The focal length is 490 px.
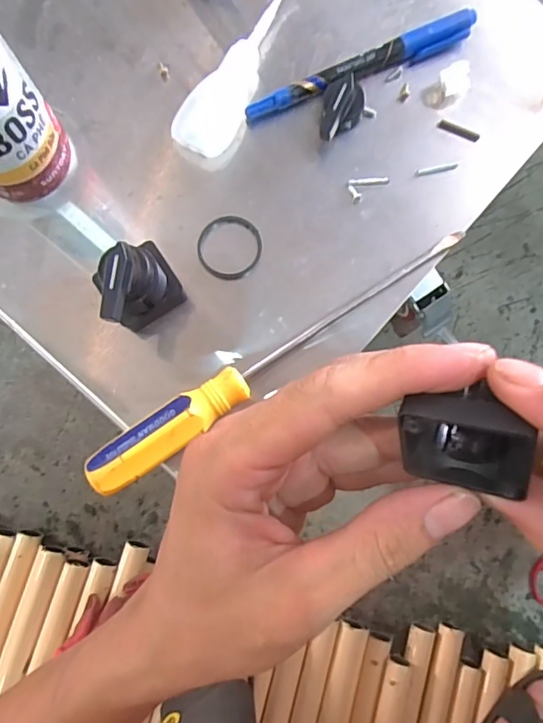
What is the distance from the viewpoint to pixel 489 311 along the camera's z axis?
2.099 ft

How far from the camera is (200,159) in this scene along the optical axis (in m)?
0.273

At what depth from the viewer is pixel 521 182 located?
2.202ft

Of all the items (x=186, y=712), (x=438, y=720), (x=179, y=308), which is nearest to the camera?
(x=179, y=308)

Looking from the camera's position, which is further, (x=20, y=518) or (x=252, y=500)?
(x=20, y=518)

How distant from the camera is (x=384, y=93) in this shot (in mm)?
282

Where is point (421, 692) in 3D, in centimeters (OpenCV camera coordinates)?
(16.6, 36.7, 54.6)

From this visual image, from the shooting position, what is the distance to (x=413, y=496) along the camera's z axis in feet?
0.501

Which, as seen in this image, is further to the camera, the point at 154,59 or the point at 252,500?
the point at 154,59

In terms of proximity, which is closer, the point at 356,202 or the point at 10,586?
the point at 356,202

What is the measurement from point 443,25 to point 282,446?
0.264 meters

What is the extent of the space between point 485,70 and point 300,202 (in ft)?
0.444

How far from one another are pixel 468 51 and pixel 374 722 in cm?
62.6

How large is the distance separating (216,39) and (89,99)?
8.1cm

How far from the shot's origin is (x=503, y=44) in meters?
0.284

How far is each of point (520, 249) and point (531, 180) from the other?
104 mm

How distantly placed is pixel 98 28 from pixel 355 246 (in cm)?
19.8

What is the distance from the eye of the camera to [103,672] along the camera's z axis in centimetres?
19.2

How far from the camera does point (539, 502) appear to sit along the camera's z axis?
14.5 centimetres

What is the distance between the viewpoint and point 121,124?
0.279 meters

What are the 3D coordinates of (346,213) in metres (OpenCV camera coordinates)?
(0.041, -0.081, 0.270)

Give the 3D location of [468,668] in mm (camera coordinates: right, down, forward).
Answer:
(222, 347, 556)

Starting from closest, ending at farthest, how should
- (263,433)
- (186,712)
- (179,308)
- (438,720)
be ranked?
(263,433) → (179,308) → (186,712) → (438,720)
